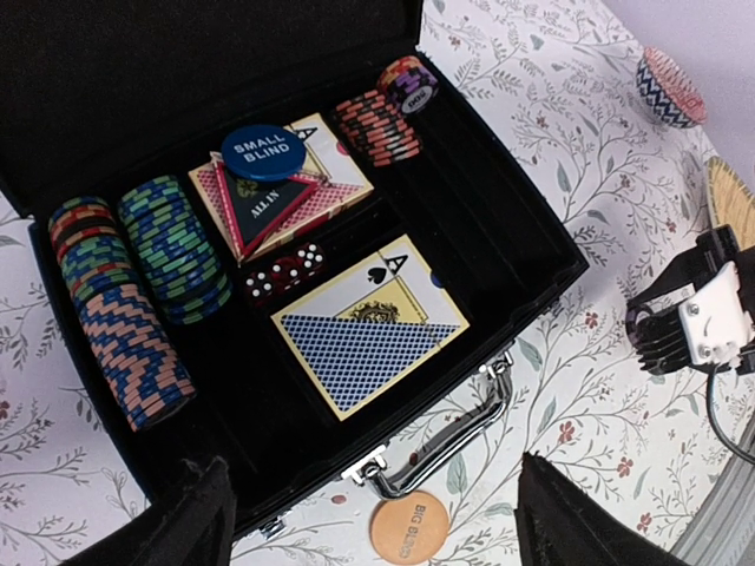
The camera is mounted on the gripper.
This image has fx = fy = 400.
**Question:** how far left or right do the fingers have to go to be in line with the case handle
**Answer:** 0.045 meters right

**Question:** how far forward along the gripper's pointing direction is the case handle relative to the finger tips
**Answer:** 0.096 meters

